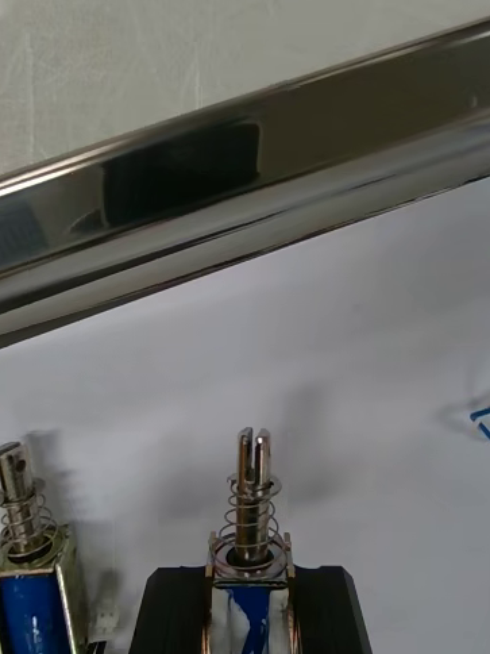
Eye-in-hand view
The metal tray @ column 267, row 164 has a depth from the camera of 7.1 centimetres.
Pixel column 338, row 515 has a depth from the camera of 12.0 centimetres.
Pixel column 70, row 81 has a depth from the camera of 9.5 centimetres.
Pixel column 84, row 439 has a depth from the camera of 10.9 centimetres.
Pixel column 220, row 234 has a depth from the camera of 8.9 centimetres.
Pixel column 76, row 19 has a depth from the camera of 9.2 centimetres.
